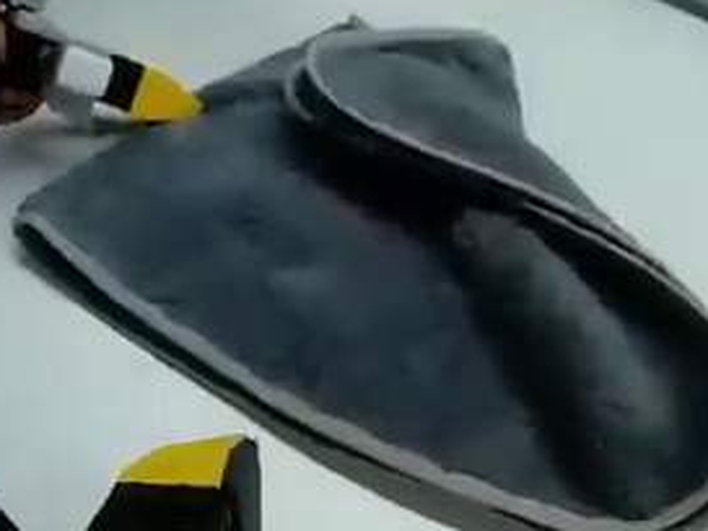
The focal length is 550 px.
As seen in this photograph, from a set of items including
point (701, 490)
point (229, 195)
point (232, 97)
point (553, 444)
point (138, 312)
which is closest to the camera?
point (701, 490)

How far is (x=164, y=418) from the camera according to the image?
194mm

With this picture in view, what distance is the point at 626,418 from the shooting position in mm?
165

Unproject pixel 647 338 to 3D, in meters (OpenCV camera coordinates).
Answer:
(0.108, 0.030, 0.184)

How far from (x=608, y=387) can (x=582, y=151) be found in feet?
0.797

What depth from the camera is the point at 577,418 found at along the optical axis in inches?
6.80

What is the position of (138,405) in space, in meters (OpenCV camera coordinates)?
(-0.086, 0.054, 0.196)

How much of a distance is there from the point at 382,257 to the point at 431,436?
9.1 centimetres

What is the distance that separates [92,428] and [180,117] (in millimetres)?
200

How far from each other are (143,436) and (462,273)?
148 mm

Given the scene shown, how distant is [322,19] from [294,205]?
316mm

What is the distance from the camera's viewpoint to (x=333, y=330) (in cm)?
21.4

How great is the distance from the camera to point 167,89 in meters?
0.311

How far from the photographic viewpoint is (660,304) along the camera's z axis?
18.4 cm

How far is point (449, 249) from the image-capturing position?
0.242 metres

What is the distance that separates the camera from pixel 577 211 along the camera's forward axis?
0.685ft

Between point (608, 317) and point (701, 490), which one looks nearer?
point (701, 490)

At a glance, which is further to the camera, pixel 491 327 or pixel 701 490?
pixel 491 327

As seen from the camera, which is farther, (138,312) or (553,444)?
(138,312)

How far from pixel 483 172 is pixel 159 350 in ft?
0.515

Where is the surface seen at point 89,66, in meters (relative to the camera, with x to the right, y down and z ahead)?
(-0.163, -0.105, 0.281)

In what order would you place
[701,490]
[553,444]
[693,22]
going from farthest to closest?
[693,22] → [553,444] → [701,490]

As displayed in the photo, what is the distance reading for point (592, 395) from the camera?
0.172m
